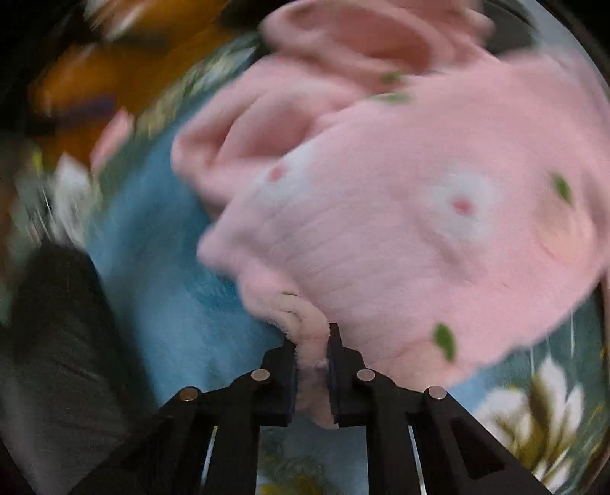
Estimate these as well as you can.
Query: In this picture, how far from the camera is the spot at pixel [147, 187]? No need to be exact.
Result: 31 cm
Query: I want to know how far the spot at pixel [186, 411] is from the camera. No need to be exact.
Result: 6 cm
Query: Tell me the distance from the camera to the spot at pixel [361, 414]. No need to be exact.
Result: 6 cm
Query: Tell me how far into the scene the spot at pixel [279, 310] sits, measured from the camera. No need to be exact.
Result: 11 cm
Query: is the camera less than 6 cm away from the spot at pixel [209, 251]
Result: no
